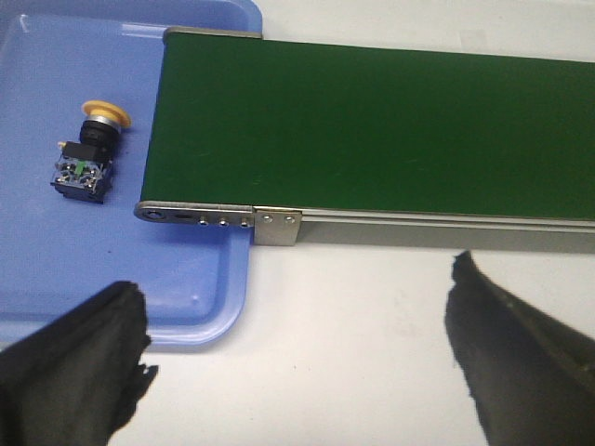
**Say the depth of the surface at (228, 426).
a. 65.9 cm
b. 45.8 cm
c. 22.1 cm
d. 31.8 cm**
d

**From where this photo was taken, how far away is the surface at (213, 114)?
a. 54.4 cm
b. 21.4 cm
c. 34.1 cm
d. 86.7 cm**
c

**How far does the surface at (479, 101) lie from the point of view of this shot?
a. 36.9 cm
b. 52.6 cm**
a

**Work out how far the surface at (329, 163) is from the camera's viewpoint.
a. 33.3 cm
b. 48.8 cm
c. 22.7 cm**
a

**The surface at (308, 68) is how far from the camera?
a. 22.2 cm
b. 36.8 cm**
b

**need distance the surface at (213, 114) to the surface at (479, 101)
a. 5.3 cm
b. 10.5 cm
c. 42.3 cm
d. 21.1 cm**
d

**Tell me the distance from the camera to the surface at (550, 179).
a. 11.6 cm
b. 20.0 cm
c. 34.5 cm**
c

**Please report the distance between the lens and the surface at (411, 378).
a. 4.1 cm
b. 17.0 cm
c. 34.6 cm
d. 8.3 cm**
c

